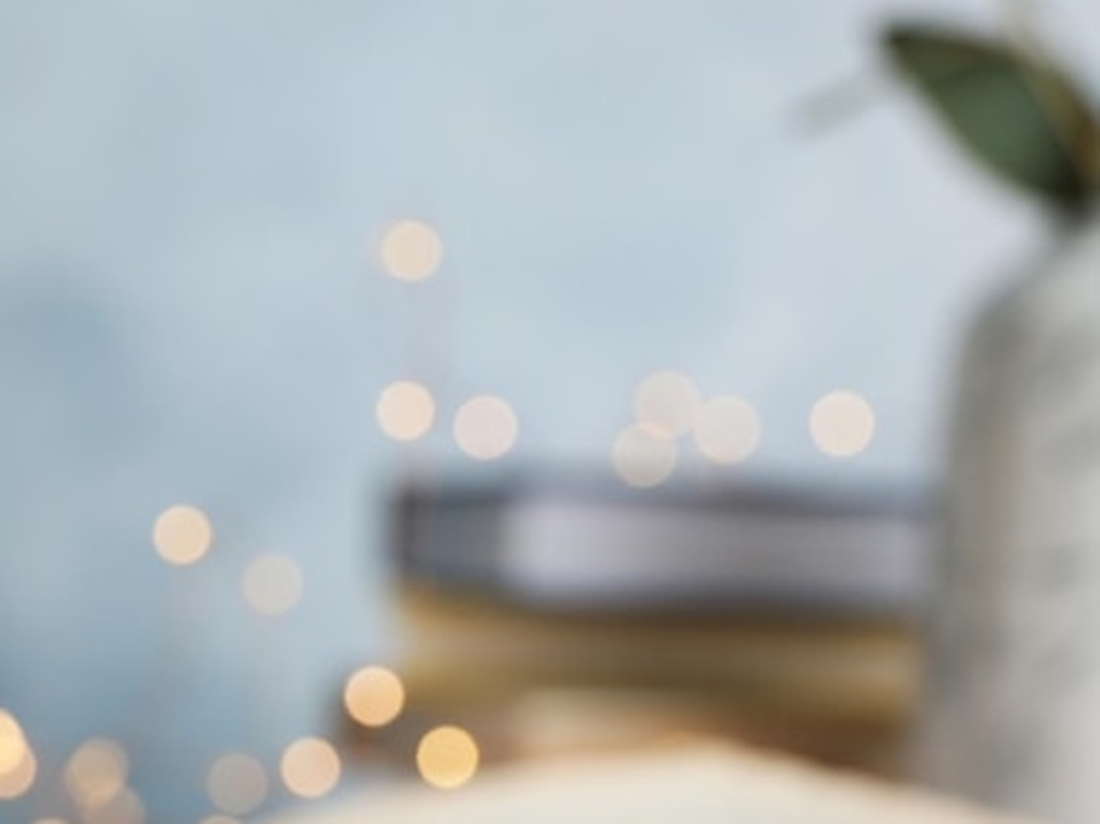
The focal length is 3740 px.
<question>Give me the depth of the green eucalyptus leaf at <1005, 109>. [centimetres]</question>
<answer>88 cm</answer>
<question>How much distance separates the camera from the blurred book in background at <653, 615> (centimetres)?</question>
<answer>100 cm</answer>
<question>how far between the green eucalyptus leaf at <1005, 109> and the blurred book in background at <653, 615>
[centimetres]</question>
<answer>19 cm</answer>
